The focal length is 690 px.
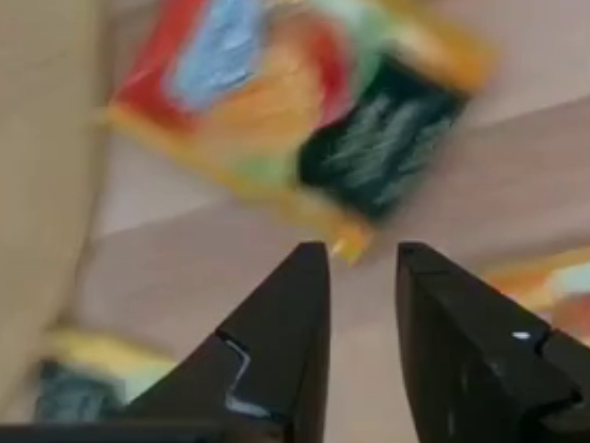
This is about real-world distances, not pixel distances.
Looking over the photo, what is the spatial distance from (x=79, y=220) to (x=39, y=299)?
28 millimetres

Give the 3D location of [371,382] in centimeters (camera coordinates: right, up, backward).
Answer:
(2.2, -4.5, -19.9)

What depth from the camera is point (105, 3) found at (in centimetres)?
17.1

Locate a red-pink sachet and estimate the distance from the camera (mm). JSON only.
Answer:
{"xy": [297, 81], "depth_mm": 167}

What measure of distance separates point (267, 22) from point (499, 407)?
0.12 metres

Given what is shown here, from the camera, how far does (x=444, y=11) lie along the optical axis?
0.16 metres

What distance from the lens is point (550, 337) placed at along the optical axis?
0.08 m

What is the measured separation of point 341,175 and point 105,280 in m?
0.07

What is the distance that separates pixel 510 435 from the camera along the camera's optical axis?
7.0cm

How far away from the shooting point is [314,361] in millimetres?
72

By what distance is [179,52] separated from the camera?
0.17 m

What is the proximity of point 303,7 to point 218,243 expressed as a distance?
0.07 m

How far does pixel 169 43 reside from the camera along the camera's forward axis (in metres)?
0.17

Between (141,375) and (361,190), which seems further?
(141,375)

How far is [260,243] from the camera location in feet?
0.62

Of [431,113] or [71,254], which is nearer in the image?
[431,113]

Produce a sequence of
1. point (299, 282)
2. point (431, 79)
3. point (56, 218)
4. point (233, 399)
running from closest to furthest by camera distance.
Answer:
point (233, 399) → point (299, 282) → point (431, 79) → point (56, 218)

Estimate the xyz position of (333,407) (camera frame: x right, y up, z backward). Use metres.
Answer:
(0.011, -0.053, -0.203)
